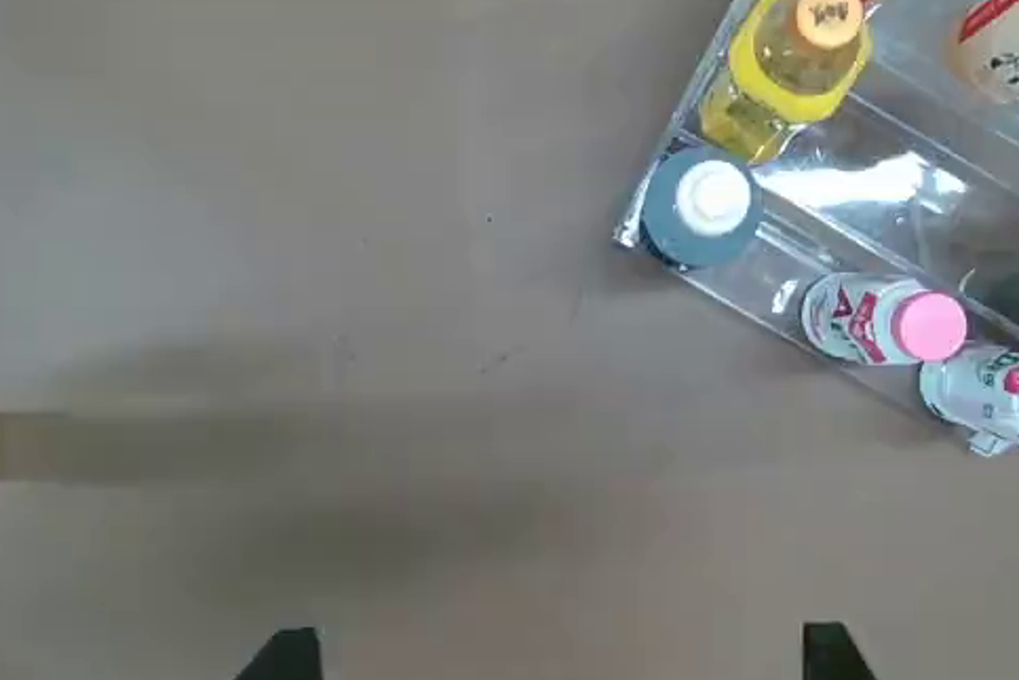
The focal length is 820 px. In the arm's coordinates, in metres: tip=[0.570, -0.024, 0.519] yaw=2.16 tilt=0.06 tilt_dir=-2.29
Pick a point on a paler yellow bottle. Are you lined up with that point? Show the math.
Paler yellow bottle: pixel (802, 45)
Where the gripper would land: (616, 375)
Gap right in the picture ≈ 0.086 m
Gap up in the picture ≈ 0.171 m
Picture right, in the arm's axes = (cos(yaw), sin(yaw)) = (cos(2.16), sin(2.16)) = (-0.556, 0.831)
Picture up, in the arm's axes = (-sin(yaw), cos(yaw)) = (-0.831, -0.556)
Move = gap right × picture right + gap up × picture up = 0.086 × (-0.556, 0.831) + 0.171 × (-0.831, -0.556) = (-0.190, -0.024) m
Target = tip + move = (0.570, -0.024) + (-0.190, -0.024) = (0.380, -0.048) m
Distance to move = √((-0.190)² + (-0.024)²) = 0.192 m
Lined up (within 0.02 m)? 0.192 ≥ 0.02, so no
